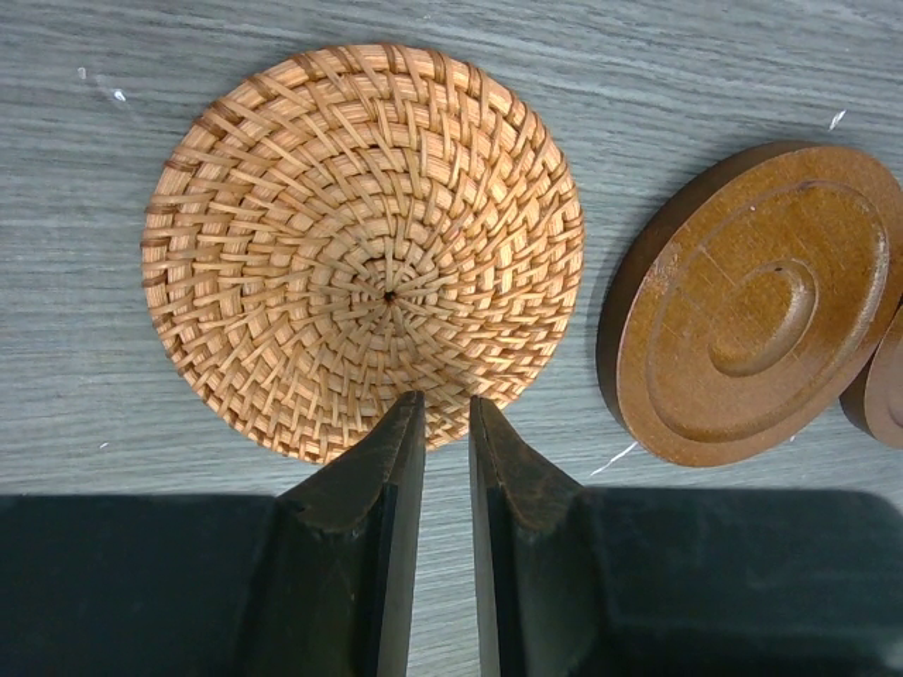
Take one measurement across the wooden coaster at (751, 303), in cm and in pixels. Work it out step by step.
Real span ~ 10.4 cm
Edges: (631, 432), (876, 162)
Span in the image = sqrt((876 - 631)**2 + (432 - 162)**2) = 365 px
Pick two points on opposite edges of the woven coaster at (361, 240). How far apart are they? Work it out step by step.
Real span ~ 10.3 cm
Edges: (145, 279), (581, 222)
Span in the image = sqrt((581 - 145)**2 + (279 - 222)**2) = 440 px
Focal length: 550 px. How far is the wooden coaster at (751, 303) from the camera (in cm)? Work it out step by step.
Distance = focal length * real span / span in the image = 550 * 10.4 / 365 = 15.7 cm
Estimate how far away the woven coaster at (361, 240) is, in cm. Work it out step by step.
Distance = focal length * real span / span in the image = 550 * 10.3 / 440 = 12.9 cm
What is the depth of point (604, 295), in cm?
16.1
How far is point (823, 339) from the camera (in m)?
0.185
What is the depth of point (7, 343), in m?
0.120
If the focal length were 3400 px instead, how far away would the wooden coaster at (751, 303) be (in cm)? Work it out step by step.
Distance = focal length * real span / span in the image = 3400 * 10.4 / 365 = 96.9 cm
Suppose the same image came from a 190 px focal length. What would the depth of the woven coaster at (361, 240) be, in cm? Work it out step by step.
Distance = focal length * real span / span in the image = 190 * 10.3 / 440 = 4.4 cm
